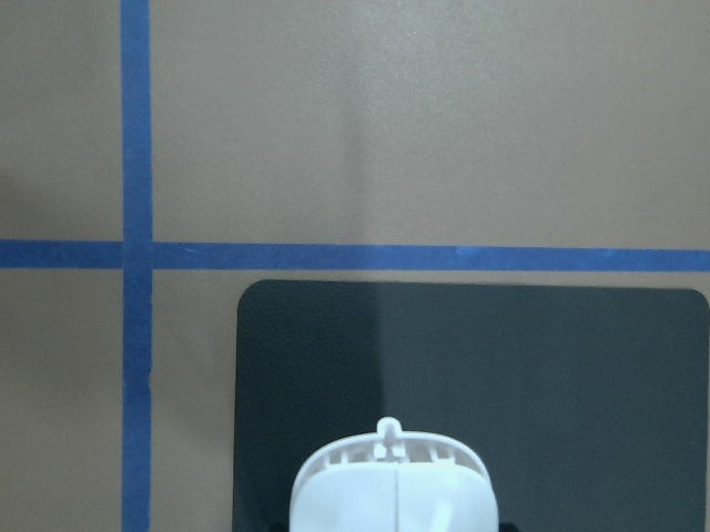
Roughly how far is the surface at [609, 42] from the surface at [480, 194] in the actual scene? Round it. 0.09 m
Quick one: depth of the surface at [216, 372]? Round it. 0.19 m
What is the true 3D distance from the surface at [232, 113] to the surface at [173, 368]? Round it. 0.10 m
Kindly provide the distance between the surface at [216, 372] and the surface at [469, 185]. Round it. 0.12 m
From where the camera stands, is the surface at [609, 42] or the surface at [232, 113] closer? the surface at [232, 113]
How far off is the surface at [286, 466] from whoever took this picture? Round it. 0.20 m
